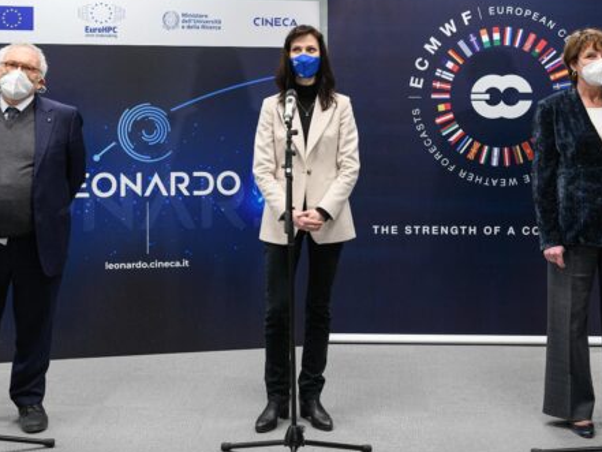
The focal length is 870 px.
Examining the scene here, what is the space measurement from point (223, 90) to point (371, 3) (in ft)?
3.40

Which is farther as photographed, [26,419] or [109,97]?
[109,97]

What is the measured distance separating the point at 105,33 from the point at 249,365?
6.23 ft

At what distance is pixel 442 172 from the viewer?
497cm

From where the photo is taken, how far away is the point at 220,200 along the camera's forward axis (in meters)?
4.69

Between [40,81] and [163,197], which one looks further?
[163,197]

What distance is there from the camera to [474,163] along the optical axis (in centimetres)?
495

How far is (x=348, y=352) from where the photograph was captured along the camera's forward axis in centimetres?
493

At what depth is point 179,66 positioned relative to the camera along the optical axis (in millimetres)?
4579

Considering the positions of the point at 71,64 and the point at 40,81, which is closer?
the point at 40,81

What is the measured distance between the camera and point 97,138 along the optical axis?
4527 millimetres

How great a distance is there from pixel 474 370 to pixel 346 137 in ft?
5.50

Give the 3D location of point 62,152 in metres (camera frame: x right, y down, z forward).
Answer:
(-0.98, -0.30, 3.51)

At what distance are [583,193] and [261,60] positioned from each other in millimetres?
1957

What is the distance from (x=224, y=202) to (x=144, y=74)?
81 cm

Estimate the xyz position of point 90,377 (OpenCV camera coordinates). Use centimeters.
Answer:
(-106, 76, 437)

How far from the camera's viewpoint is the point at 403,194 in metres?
4.99

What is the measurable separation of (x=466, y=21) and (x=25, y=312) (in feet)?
9.55

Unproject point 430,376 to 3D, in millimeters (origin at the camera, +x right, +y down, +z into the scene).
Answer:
(661, 766, 4474)

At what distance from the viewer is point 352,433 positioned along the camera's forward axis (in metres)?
3.60

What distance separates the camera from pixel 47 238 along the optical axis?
3440 mm
